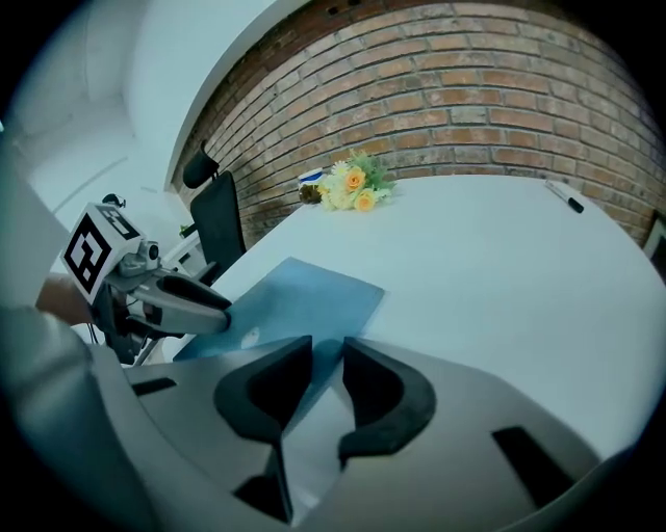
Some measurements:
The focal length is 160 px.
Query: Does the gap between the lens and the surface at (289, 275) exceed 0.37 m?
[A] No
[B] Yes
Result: A
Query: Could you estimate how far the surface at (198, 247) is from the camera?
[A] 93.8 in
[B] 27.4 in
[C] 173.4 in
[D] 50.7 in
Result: D
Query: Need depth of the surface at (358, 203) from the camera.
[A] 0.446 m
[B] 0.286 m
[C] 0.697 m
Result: B
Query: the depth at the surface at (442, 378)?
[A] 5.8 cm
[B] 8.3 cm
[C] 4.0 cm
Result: B
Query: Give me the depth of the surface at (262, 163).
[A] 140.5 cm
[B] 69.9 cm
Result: B
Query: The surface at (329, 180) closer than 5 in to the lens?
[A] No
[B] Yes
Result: A
